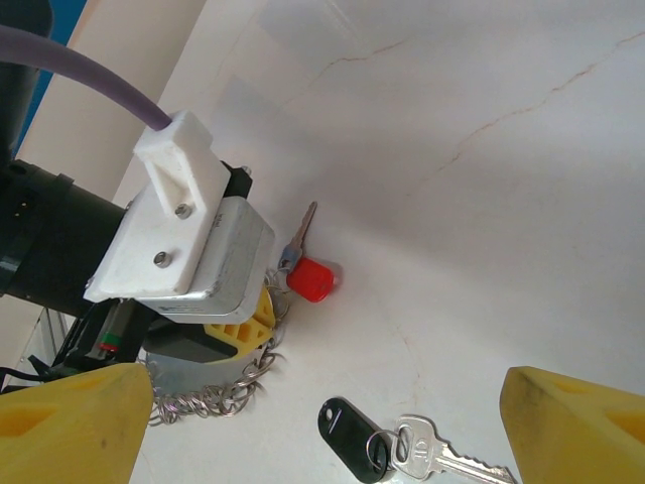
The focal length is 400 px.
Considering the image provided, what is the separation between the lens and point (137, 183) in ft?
1.84

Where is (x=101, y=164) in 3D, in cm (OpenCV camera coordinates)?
(-38.2, -13.4, 68.5)

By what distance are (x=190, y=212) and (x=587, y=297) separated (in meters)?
0.15

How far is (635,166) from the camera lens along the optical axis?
0.15 m

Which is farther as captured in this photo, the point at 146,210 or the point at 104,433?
the point at 146,210

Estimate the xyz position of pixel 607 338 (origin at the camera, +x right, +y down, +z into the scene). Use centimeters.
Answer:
(10.2, 3.4, 13.9)

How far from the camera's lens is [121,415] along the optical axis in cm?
8.3

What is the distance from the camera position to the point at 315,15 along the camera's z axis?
0.36 m

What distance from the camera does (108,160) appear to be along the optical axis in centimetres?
69.0

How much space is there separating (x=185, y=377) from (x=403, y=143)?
239mm

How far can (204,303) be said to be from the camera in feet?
0.42

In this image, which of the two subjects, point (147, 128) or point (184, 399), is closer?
point (147, 128)

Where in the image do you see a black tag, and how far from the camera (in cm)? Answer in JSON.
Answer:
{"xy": [353, 441], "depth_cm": 19.1}

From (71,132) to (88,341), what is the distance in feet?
2.02

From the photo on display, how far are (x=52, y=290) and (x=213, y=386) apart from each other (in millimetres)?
145

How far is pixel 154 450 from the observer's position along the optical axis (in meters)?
0.31

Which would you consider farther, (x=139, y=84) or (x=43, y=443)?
(x=139, y=84)

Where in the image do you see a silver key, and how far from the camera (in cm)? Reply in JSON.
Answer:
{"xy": [440, 459], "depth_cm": 16.3}

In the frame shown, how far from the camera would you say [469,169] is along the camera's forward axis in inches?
7.85
